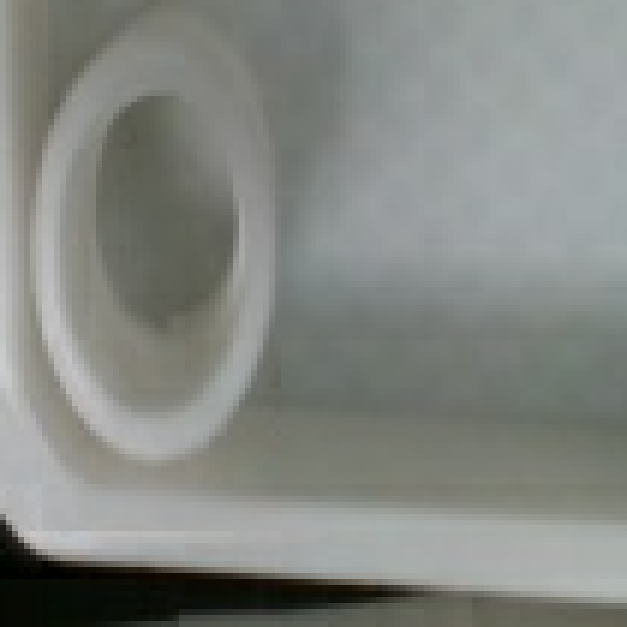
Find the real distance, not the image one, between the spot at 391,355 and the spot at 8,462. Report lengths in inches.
They're about 2.5 in apart.
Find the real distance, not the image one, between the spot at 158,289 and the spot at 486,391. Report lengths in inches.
They're about 2.2 in apart.
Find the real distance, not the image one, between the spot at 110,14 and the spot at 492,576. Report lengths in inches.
They're about 3.0 in apart.
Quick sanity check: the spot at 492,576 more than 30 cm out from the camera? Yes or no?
no
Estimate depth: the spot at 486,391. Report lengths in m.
0.160 m, roughly.
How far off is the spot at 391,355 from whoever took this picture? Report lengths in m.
About 0.158 m from the camera.
